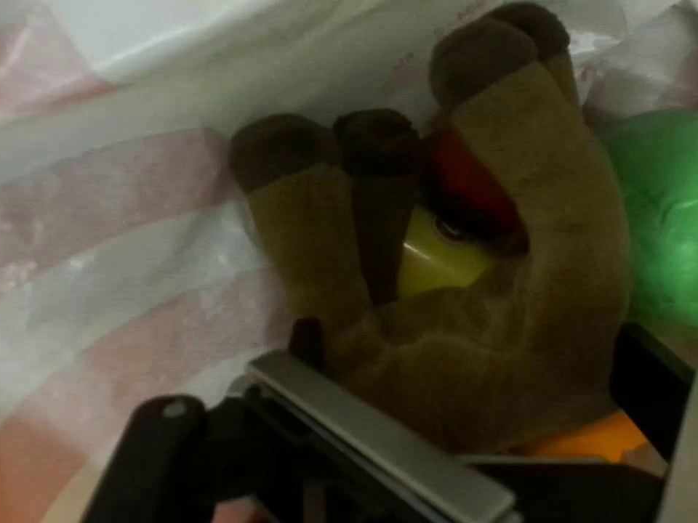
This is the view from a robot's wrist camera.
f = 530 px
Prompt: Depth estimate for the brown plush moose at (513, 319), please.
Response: around 14.1 cm

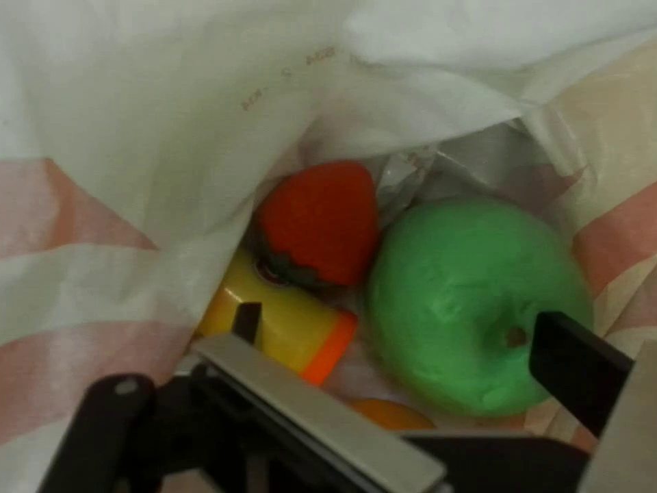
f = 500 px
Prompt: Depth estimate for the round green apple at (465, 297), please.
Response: around 16.2 cm

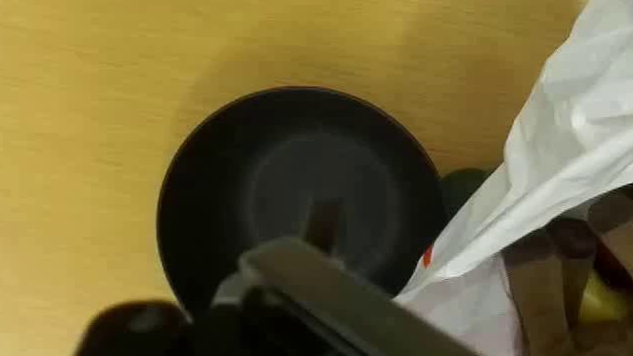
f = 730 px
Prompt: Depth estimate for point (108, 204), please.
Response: around 51.8 cm

